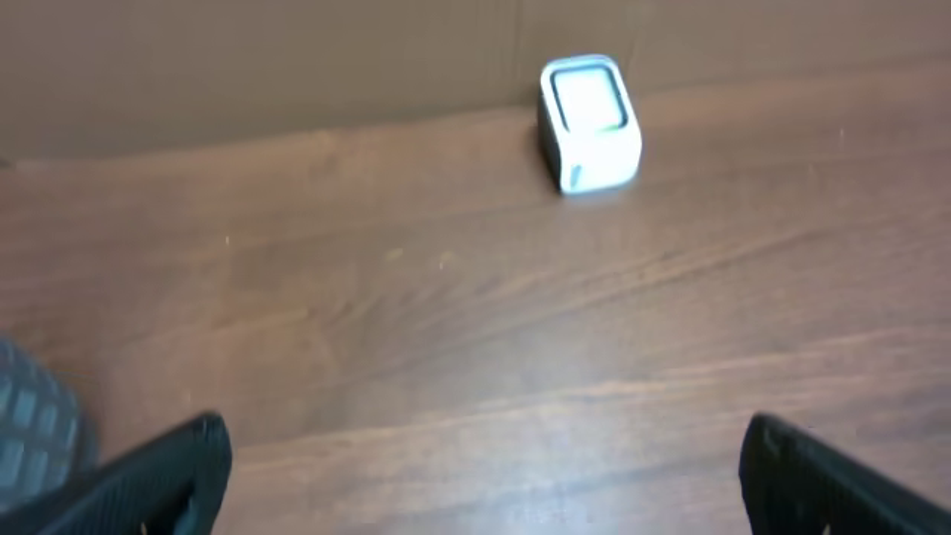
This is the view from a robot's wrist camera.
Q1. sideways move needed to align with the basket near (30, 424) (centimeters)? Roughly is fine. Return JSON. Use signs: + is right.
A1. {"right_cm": -28}

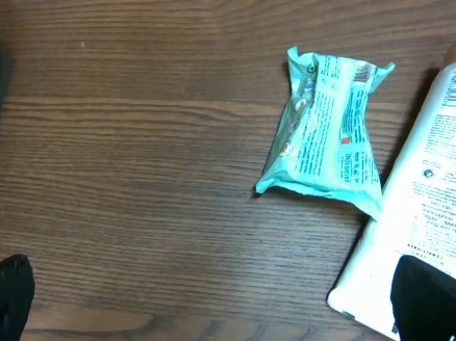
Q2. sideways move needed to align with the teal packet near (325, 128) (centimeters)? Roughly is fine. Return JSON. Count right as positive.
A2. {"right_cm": 8}

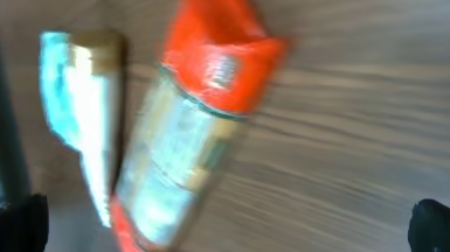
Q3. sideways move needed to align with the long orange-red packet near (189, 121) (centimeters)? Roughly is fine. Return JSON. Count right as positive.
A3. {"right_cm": -3}

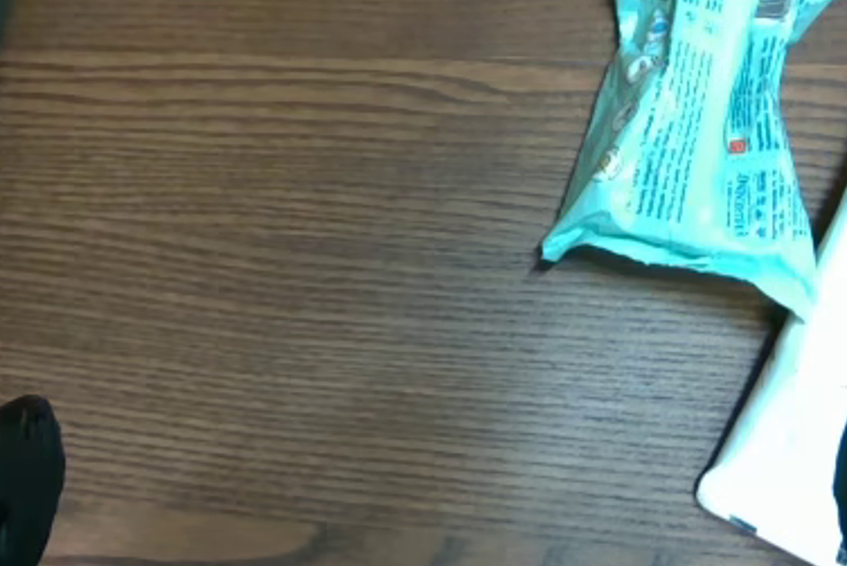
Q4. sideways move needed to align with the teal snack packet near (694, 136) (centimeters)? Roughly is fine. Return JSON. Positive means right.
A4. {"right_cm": 8}

